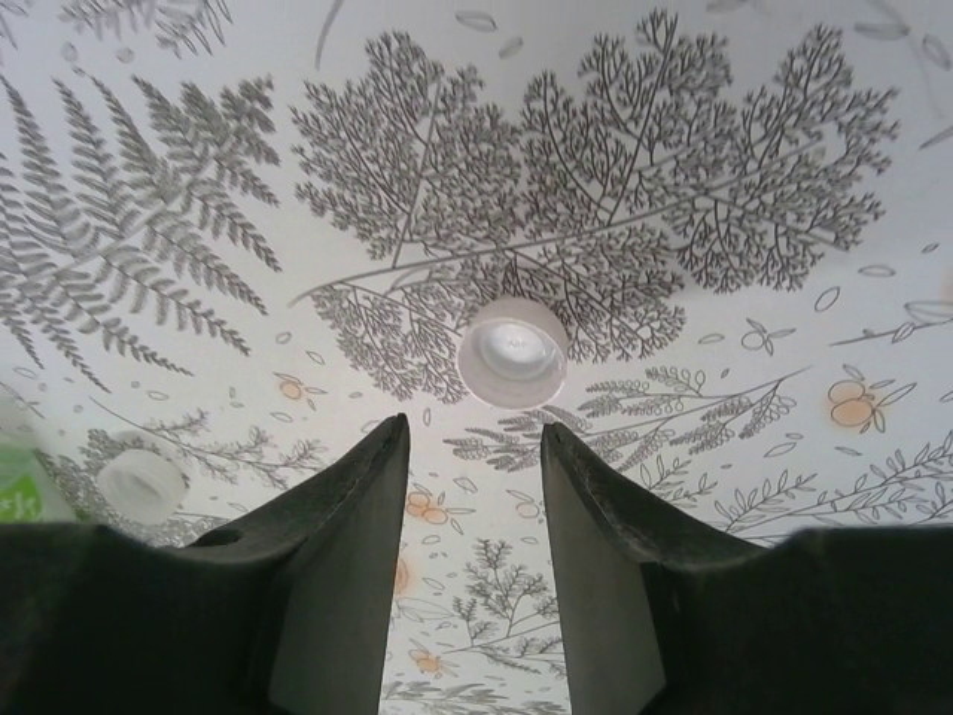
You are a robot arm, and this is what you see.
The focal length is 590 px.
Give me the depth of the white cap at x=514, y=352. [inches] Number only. 7
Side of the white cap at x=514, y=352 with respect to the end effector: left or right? right
